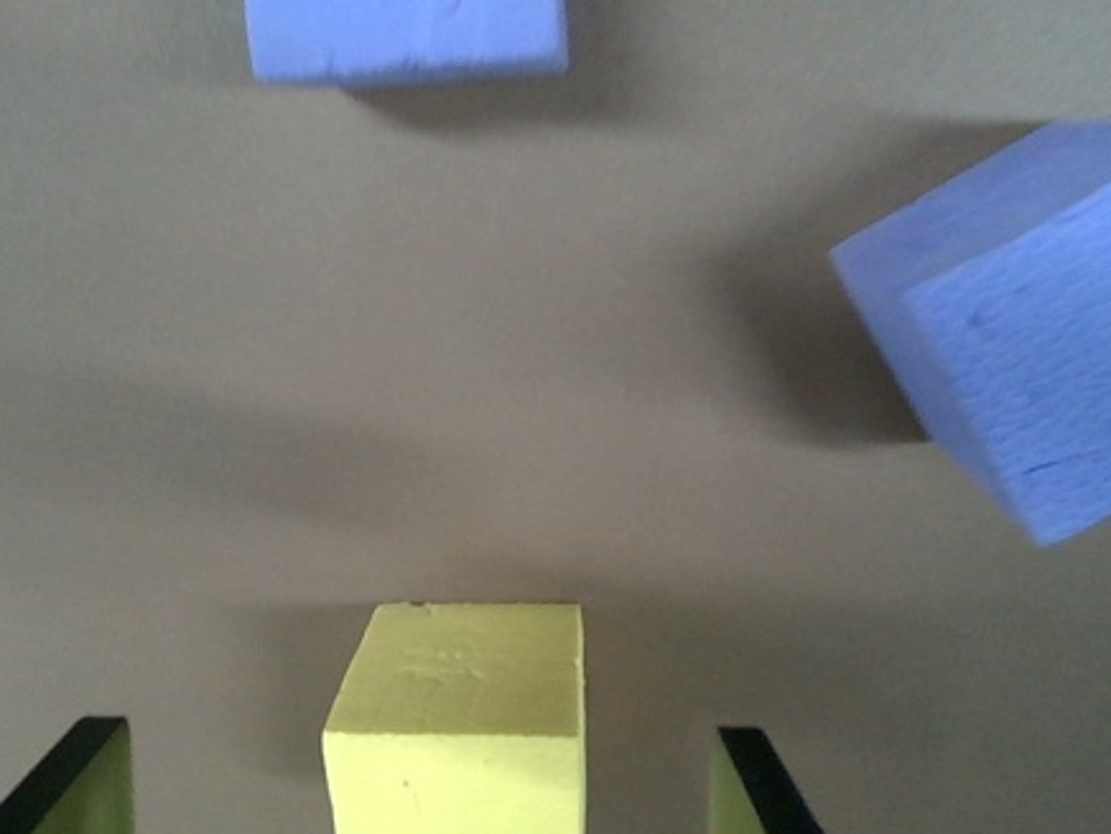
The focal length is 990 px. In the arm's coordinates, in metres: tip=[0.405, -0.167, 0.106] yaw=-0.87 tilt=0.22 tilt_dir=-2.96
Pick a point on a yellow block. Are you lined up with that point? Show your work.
Yellow block: at (454, 763)
Where the gripper would land: (490, 518)
Error right in the image ≈ -0.003 m
Error up in the image ≈ -0.036 m
Image right, in the arm's axes = (cos(yaw), sin(yaw)) = (cos(-0.87), sin(-0.87)) = (0.645, -0.764)
Image up, in the arm's axes = (-sin(yaw), cos(yaw)) = (0.764, 0.645)
Move = error right × image right + error up × image up = -0.003 × (0.645, -0.764) + (-0.036) × (0.764, 0.645) = (-0.029, -0.021) m
Goal = tip + move = (0.405, -0.167) + (-0.029, -0.021) = (0.376, -0.188) m
Length of the move = √((-0.029)² + (-0.021)²) = 0.036 m
Lined up (within 0.02 m)? 0.036 ≥ 0.02, so no
